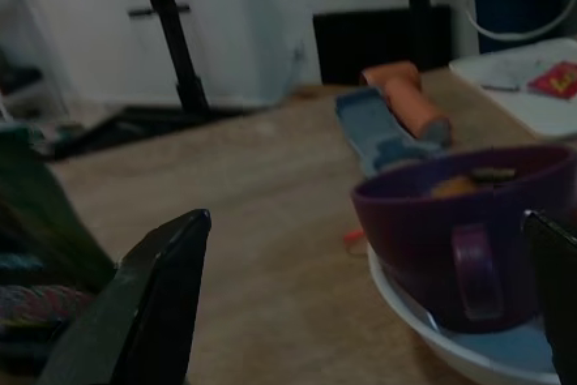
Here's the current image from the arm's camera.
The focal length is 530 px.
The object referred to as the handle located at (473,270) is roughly 3.3 centimeters long.
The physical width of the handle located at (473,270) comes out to 1.3 centimeters.
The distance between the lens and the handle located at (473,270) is 17.3 centimeters.
